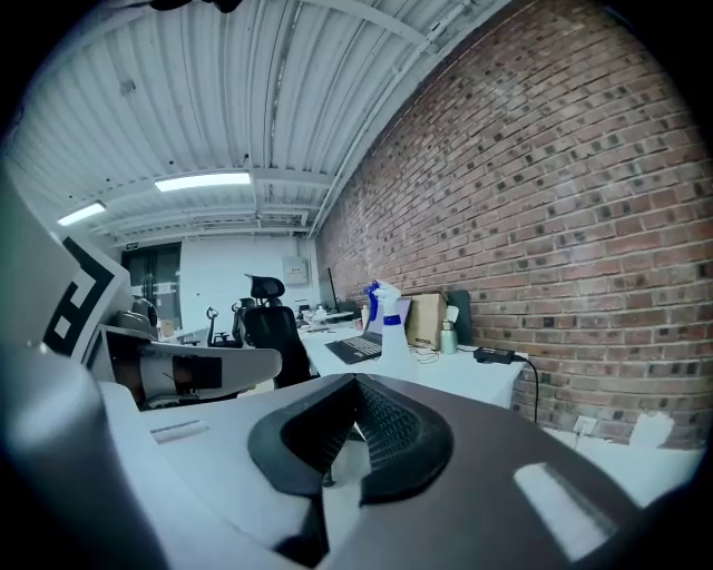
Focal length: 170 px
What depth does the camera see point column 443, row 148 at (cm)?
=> About 73.3 cm from the camera.
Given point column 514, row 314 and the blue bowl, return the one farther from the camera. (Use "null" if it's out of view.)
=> null
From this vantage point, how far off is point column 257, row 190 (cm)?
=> Roughly 206.6 cm from the viewpoint.
